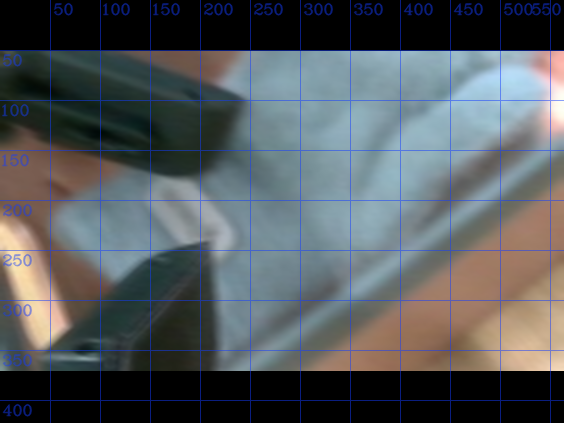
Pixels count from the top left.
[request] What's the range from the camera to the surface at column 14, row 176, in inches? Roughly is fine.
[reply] 9 in
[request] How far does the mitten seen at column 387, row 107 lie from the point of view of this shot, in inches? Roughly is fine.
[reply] 8 in
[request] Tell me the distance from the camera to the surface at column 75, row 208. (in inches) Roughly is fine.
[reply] 9 in
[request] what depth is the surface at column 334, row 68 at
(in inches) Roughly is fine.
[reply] 9 in
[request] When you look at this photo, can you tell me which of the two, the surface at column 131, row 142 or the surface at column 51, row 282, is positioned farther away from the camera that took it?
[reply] The surface at column 51, row 282
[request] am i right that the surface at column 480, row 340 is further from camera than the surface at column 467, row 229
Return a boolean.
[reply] True
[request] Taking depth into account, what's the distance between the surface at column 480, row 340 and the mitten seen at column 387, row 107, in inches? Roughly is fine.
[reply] 4 in
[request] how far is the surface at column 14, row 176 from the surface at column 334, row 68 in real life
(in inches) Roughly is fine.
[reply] 5 in
